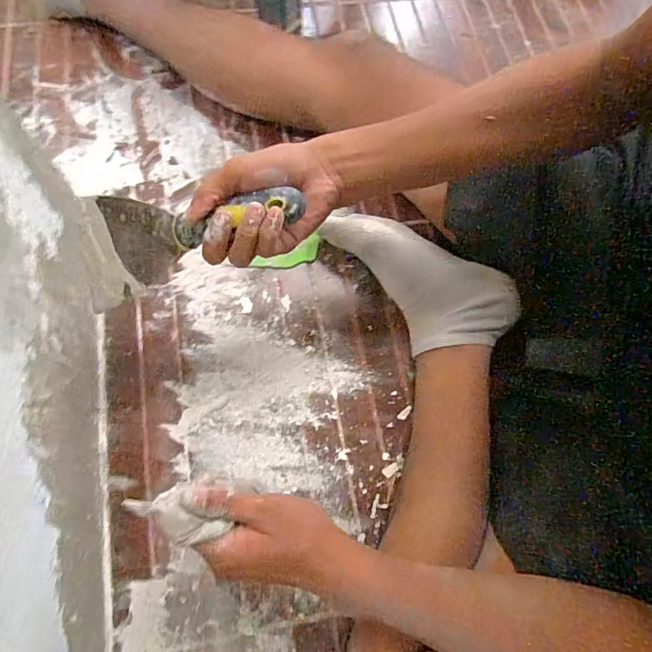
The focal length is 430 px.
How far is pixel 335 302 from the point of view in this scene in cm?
50.7

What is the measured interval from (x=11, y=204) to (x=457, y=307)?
40.8cm

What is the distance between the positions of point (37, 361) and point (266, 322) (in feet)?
0.72

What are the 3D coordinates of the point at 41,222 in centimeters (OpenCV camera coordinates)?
(-25.2, -9.2, 38.4)

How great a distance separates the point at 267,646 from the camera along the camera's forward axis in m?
0.39

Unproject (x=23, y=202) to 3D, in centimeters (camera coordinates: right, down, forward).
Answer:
(-25.1, -10.2, 36.0)

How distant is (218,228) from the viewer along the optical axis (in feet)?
1.05

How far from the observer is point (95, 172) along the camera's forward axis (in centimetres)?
54.7

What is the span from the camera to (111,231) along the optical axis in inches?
14.62

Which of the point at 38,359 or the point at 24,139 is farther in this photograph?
the point at 24,139

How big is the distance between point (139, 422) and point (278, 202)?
0.28 meters

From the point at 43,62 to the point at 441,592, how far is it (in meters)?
0.79

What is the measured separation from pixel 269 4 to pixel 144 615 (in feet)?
2.69

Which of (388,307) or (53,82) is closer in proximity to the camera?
(388,307)

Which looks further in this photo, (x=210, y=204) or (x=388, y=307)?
(x=388, y=307)

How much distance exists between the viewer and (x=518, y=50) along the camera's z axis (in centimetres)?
68.5

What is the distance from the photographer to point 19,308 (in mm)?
327

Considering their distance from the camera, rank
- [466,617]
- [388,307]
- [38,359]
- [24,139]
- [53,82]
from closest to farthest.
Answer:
[466,617]
[38,359]
[24,139]
[388,307]
[53,82]

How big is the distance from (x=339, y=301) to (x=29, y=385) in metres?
0.31

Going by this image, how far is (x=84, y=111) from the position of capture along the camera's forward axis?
58.0cm

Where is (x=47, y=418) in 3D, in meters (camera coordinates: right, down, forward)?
(-0.221, 0.074, 0.344)

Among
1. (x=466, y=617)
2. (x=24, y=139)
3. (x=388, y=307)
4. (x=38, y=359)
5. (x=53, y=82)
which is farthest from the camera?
(x=53, y=82)

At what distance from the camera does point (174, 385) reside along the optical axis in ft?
1.52
